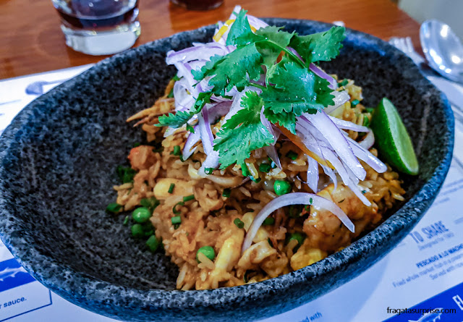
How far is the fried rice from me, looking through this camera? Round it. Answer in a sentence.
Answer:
Along the camera's viewing axis, the fried rice is 11 inches out.
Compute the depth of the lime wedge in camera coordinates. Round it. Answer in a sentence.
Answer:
From the look of it, the lime wedge is 11 inches from the camera.
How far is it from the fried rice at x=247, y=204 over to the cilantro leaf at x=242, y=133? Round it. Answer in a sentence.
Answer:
The Euclidean distance from the fried rice at x=247, y=204 to the cilantro leaf at x=242, y=133 measures 2 inches.
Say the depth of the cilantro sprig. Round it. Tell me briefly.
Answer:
The depth at the cilantro sprig is 10 inches.
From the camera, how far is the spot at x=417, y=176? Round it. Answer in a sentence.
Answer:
From the lens, the spot at x=417, y=176 is about 11 inches away.
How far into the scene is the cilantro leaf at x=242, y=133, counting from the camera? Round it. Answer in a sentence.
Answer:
The depth at the cilantro leaf at x=242, y=133 is 10 inches.
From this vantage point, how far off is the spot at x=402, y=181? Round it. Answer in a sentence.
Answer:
Looking through the camera, the spot at x=402, y=181 is about 11 inches away.
